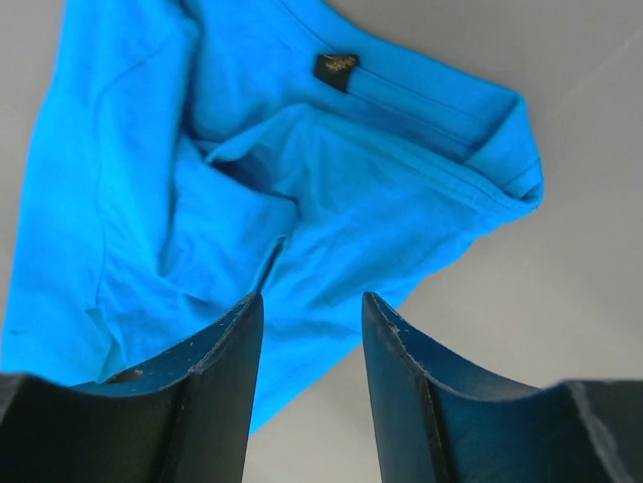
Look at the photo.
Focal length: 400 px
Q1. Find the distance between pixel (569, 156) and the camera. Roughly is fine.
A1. ~6 inches.

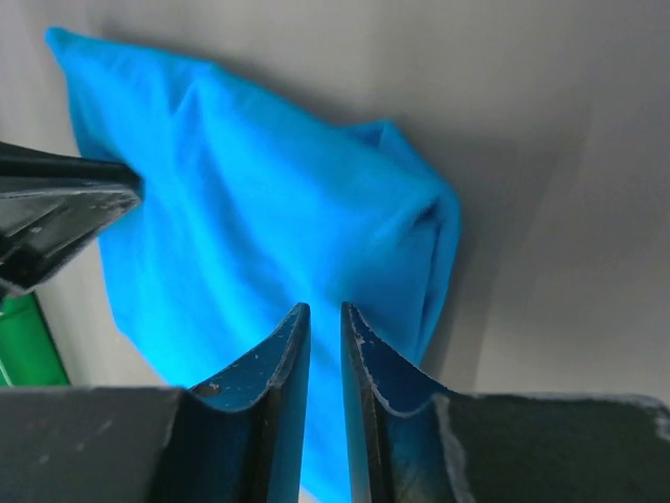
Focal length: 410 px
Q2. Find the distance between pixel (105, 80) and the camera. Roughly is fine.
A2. ~8 inches.

